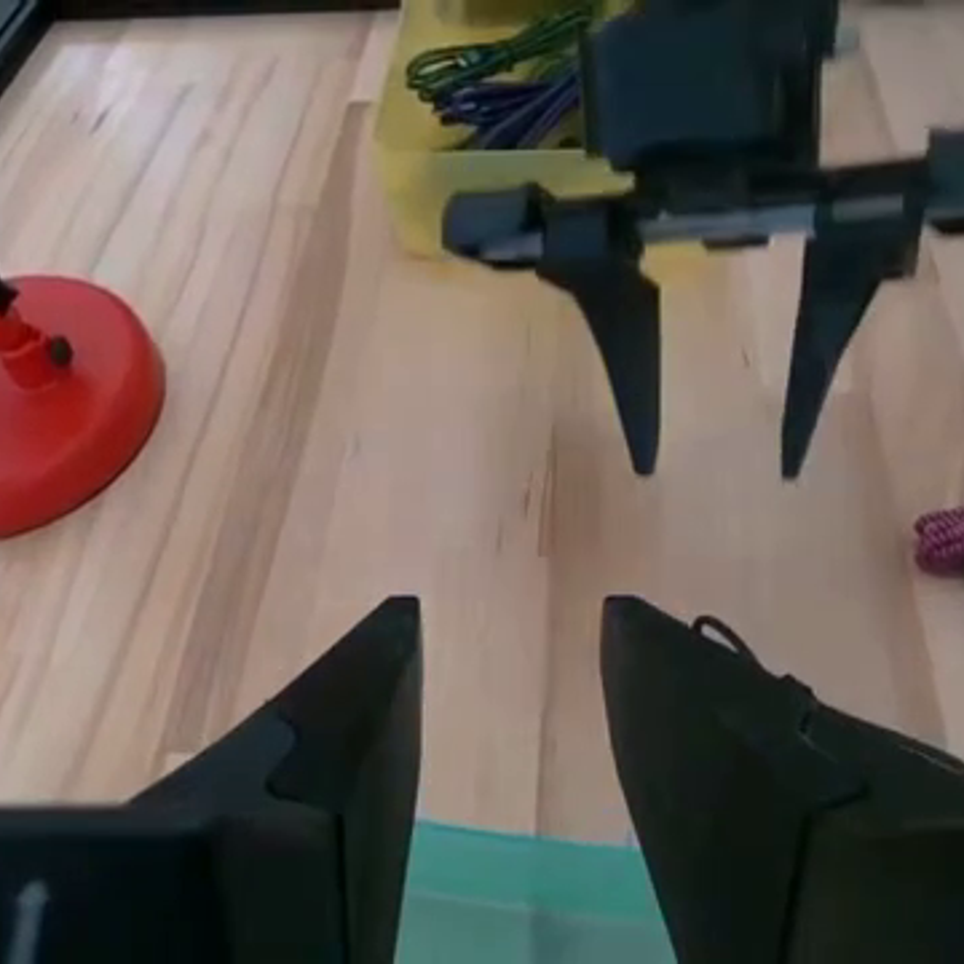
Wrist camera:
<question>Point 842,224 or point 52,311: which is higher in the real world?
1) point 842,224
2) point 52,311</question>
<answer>1)</answer>
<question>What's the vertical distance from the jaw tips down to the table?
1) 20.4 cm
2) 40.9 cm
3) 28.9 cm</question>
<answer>1)</answer>
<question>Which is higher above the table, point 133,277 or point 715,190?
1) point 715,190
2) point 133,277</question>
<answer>1)</answer>
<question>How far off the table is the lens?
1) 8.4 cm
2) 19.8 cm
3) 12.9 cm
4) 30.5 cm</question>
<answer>4)</answer>
